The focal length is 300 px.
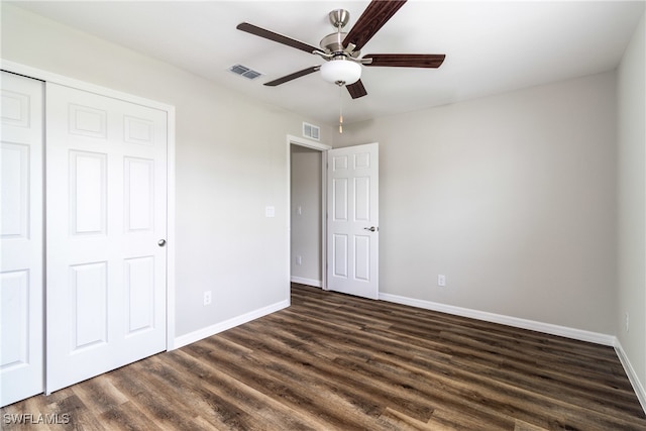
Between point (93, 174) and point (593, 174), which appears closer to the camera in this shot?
point (93, 174)

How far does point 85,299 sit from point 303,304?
2309mm

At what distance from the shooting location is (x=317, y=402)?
1912mm

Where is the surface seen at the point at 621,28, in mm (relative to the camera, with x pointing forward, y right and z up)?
(2074, 2037, 1275)

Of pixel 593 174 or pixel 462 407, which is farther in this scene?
pixel 593 174

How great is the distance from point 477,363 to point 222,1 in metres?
3.10

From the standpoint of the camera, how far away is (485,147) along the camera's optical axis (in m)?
3.32

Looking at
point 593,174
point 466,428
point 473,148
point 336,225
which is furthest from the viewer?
point 336,225

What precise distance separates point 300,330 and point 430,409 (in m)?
1.50

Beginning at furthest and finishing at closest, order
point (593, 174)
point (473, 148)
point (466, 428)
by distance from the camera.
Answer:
1. point (473, 148)
2. point (593, 174)
3. point (466, 428)

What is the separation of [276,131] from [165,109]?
4.30 feet

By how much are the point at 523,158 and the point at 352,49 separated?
2268mm

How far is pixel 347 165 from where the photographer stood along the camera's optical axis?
4227 millimetres

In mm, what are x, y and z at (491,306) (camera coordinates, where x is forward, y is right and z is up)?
(3301, 1827, -987)

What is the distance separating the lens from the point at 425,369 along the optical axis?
2.29 metres

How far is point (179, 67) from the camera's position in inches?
104

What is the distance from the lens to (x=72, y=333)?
2.12m

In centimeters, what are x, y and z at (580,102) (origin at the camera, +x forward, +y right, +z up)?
(282, 239, 105)

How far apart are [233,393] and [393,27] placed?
266 centimetres

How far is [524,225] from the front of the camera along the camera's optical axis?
3094mm

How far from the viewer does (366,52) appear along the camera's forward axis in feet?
7.85

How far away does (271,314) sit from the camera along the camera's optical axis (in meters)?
3.53

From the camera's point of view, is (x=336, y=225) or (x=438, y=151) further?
(x=336, y=225)
